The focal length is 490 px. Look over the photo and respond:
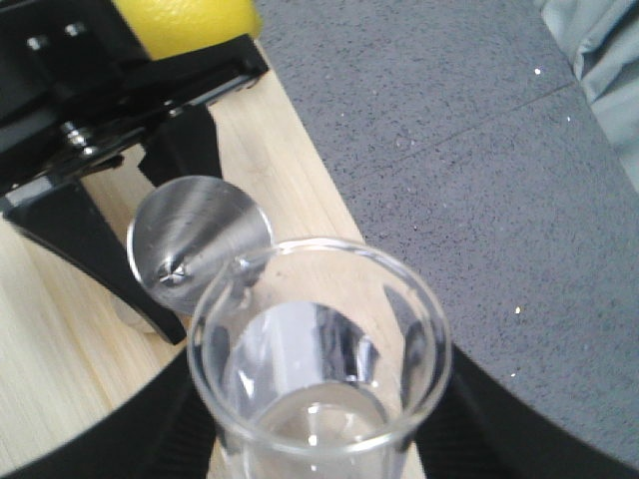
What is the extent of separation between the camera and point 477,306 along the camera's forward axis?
1.282 feet

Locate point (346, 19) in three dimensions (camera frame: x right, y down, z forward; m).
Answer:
(0.020, -0.174, 0.408)

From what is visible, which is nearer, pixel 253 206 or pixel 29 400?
pixel 253 206

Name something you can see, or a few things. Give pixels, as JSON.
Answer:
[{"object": "glass beaker", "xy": [319, 374]}]

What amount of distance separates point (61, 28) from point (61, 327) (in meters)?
0.175

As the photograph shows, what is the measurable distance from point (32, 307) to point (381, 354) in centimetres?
21.9

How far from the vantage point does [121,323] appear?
0.272 meters

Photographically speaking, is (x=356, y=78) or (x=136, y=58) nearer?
(x=136, y=58)

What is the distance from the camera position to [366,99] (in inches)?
15.61

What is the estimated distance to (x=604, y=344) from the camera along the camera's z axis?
0.436 metres

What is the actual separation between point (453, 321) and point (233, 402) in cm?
30.1

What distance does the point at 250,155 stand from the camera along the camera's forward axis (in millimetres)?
321

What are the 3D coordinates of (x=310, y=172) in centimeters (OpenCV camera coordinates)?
(-0.9, -4.0, 33.7)

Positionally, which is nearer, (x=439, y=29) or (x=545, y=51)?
(x=439, y=29)

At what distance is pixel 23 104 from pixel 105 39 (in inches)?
1.20

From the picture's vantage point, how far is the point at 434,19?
1.474 feet

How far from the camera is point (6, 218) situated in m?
0.144

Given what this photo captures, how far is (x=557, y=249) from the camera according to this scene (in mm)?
441
